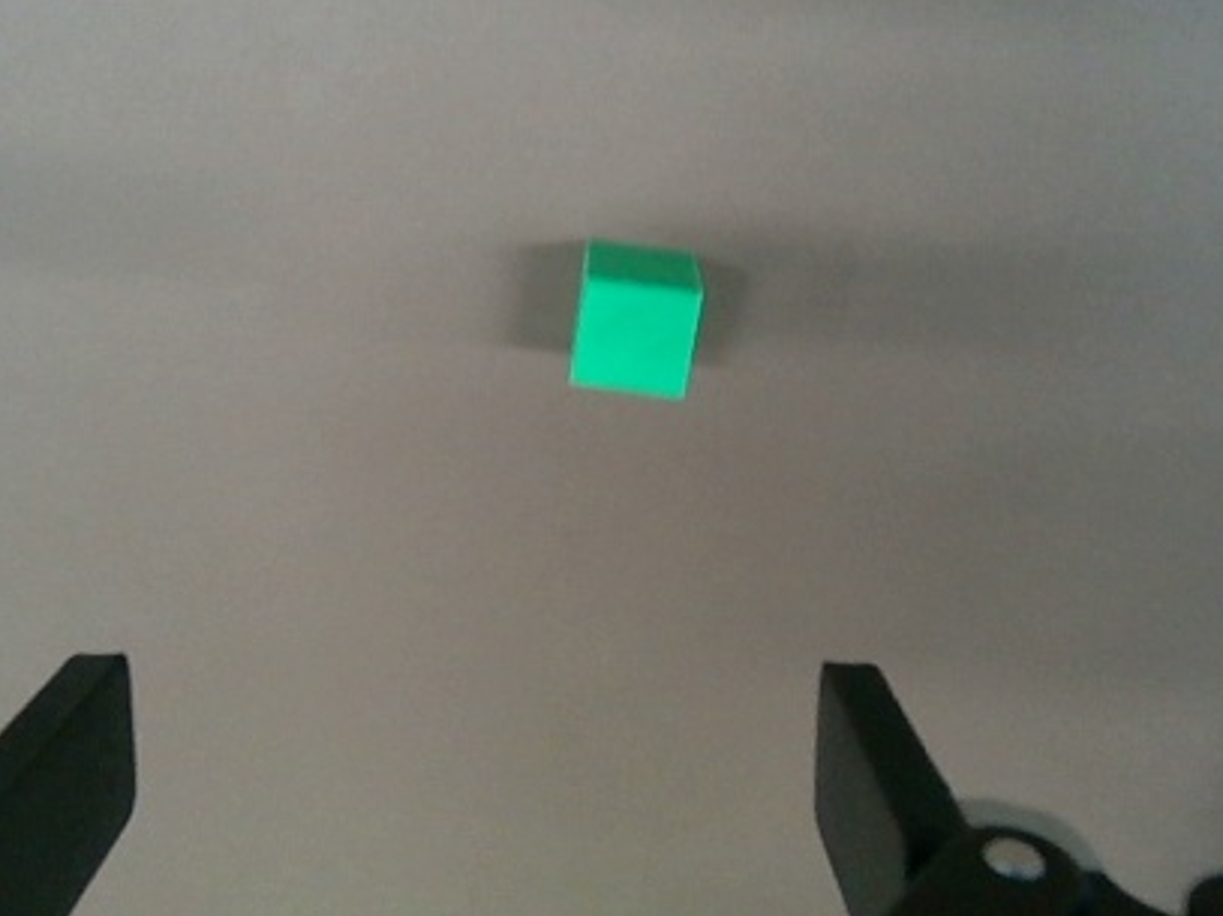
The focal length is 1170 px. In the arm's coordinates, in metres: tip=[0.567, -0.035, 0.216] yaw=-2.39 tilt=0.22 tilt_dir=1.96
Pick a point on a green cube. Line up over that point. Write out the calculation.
Green cube: pixel (632, 322)
Going straight down, the gripper lands at: (569, 295)
Gap right in the picture ~ 0.020 m
Gap up in the picture ~ 0.002 m
Picture right, in the arm's axes = (cos(yaw), sin(yaw)) = (cos(-2.39), sin(-2.39)) = (-0.731, -0.683)
Picture up, in the arm's axes = (-sin(yaw), cos(yaw)) = (0.683, -0.731)
Move = gap right * picture right + gap up * picture up = 0.020 * (-0.731, -0.683) + 0.002 * (0.683, -0.731) = (-0.013, -0.015) m
Goal = tip + move = (0.567, -0.035) + (-0.013, -0.015) = (0.554, -0.050) m
Distance to move = sqrt((-0.013)**2 + (-0.015)**2) = 0.01985 m
Lined up already (within 0.02 m)? 0.01985 < 0.02, so yes
